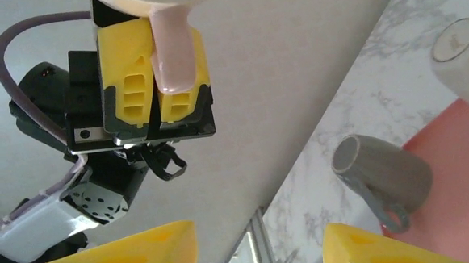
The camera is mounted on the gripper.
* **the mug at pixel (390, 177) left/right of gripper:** Right
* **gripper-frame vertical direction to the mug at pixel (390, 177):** Down
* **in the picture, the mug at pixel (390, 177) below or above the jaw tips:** Above
